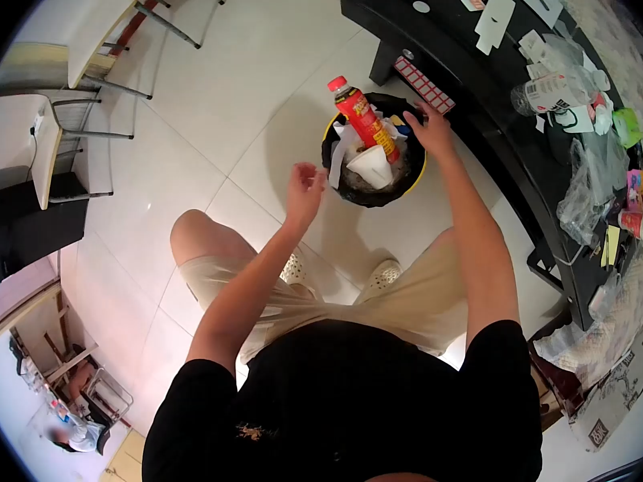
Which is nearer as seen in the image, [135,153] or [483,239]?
[483,239]

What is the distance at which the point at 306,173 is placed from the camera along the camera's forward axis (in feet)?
1.63

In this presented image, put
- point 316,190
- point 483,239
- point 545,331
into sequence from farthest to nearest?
point 545,331
point 316,190
point 483,239

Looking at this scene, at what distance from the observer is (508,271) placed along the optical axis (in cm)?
30.0

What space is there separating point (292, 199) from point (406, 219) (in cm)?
44.5

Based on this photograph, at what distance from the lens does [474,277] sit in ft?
1.08

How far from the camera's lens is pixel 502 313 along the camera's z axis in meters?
0.26

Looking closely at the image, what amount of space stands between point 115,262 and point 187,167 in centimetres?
83.1

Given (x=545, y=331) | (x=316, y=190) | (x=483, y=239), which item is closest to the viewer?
(x=483, y=239)

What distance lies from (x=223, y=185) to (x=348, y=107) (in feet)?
1.86

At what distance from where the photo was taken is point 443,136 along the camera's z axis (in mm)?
401

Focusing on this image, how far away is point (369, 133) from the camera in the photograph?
0.48 meters

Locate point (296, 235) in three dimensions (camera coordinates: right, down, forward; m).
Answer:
(-0.045, -0.009, 0.445)

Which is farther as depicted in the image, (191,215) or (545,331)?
(545,331)

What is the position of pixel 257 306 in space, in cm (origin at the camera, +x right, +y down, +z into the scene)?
(-11.1, 11.3, 40.6)

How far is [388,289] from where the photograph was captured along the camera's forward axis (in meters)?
0.56

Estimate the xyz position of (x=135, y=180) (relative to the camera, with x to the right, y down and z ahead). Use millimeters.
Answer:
(-864, -284, 873)

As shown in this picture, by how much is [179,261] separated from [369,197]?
45.0 centimetres

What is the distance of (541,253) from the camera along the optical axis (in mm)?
692

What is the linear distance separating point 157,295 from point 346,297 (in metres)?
0.98

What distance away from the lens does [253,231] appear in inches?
33.60

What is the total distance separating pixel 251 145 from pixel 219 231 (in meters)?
0.43
